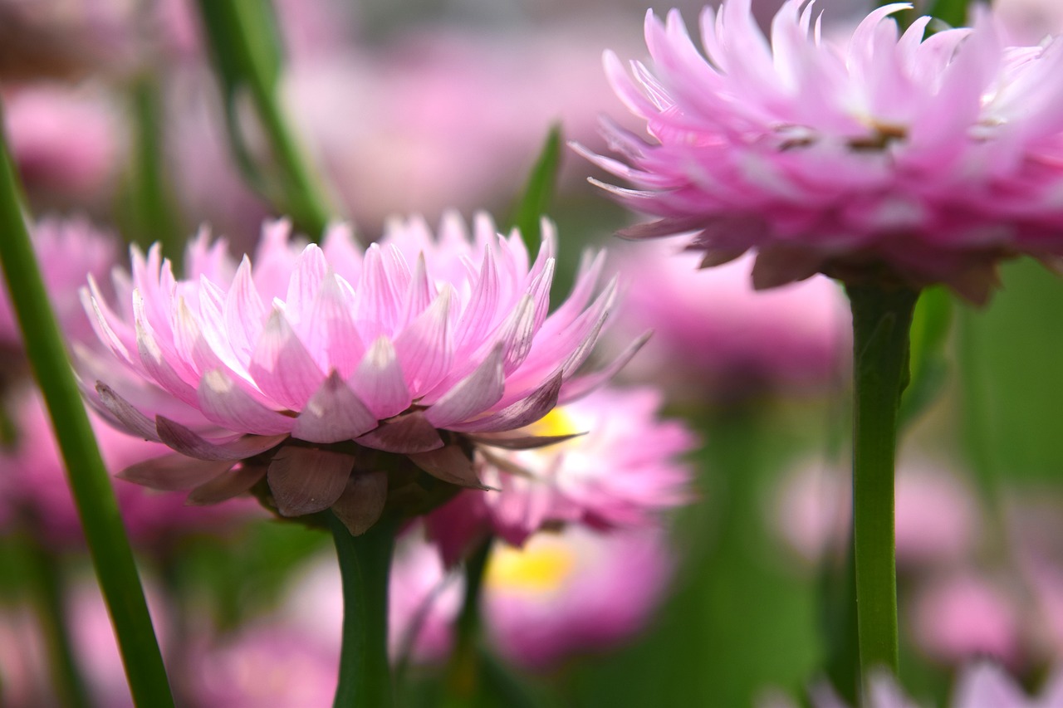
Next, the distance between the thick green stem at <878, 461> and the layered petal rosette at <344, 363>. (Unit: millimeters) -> around 34 millimeters
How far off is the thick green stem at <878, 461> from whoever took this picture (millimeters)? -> around 108 millimeters
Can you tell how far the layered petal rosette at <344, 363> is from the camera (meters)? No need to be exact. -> around 0.11 meters
